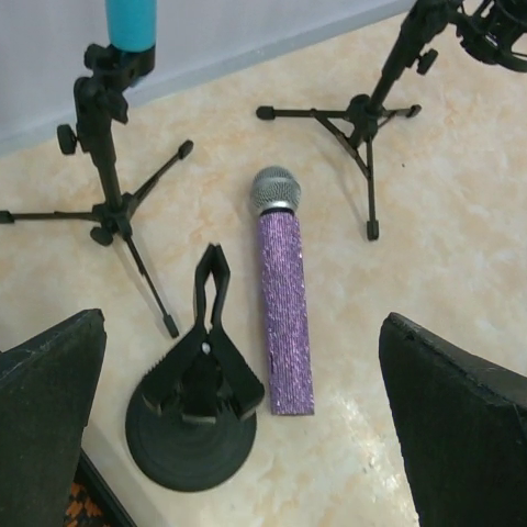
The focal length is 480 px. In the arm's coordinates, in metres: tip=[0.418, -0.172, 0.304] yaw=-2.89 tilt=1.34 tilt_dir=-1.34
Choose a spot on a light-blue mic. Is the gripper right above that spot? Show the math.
Light-blue mic: pixel (130, 22)
Spot straight below the gripper: (225, 370)
Error right in the image ≈ -0.064 m
Error up in the image ≈ 0.221 m
Image right, in the arm's axes = (cos(yaw), sin(yaw)) = (cos(-2.89), sin(-2.89)) = (-0.969, -0.249)
Image up, in the arm's axes = (-sin(yaw), cos(yaw)) = (0.249, -0.969)
Move = error right * image right + error up * image up = -0.064 * (-0.969, -0.249) + 0.221 * (0.249, -0.969) = (0.117, -0.198) m
New position = tip + move = (0.418, -0.172) + (0.117, -0.198) = (0.535, -0.370) m
Length of the move = sqrt(0.117^2 + (-0.198)^2) = 0.230 m
Lined up (within 0.02 m)? 0.230 >= 0.02, so no
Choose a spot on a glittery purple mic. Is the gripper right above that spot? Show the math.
Glittery purple mic: pixel (283, 296)
Spot straight below the gripper: (225, 370)
Error right in the image ≈ 0.063 m
Error up in the image ≈ 0.115 m
Image right, in the arm's axes = (cos(yaw), sin(yaw)) = (cos(-2.89), sin(-2.89)) = (-0.969, -0.249)
Image up, in the arm's axes = (-sin(yaw), cos(yaw)) = (0.249, -0.969)
Move = error right * image right + error up * image up = 0.063 * (-0.969, -0.249) + 0.115 * (0.249, -0.969) = (-0.032, -0.127) m
New position = tip + move = (0.418, -0.172) + (-0.032, -0.127) = (0.386, -0.299) m
Length of the move = sqrt((-0.032)^2 + (-0.127)^2) = 0.131 m
Lined up (within 0.02 m)? 0.131 >= 0.02, so no
